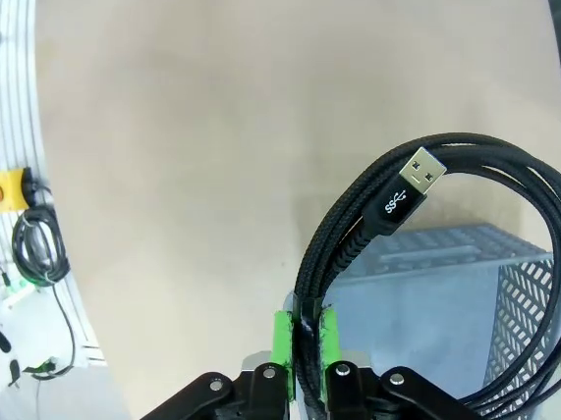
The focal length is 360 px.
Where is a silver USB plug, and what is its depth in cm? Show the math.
Position in the image: (420, 172)
Edges: (410, 159), (435, 182)
Size in the image = sqrt((435 - 410)^2 + (182 - 159)^2) = 34 px
True size: about 1.1 cm
Distance from the camera = focal length * true size / size in the image = 360 * 1.1 / 34 = 11.6 cm
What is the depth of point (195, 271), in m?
0.369
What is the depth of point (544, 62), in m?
0.277
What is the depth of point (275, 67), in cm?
30.4
